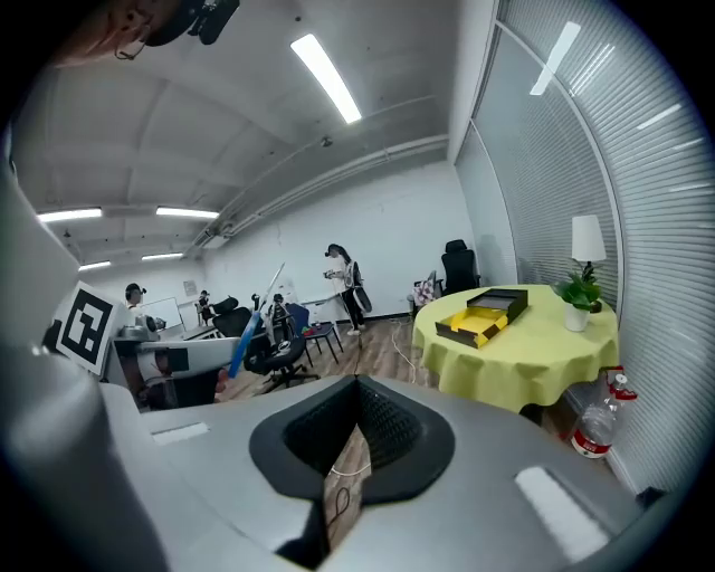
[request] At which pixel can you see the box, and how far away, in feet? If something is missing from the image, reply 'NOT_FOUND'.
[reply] [479, 317], 2.1 feet
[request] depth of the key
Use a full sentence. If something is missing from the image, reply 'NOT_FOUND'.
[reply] NOT_FOUND
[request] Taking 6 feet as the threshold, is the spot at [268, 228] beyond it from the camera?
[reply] Yes.
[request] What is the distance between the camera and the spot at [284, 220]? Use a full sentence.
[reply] The picture puts the spot at [284, 220] at a depth of 11.7 feet.
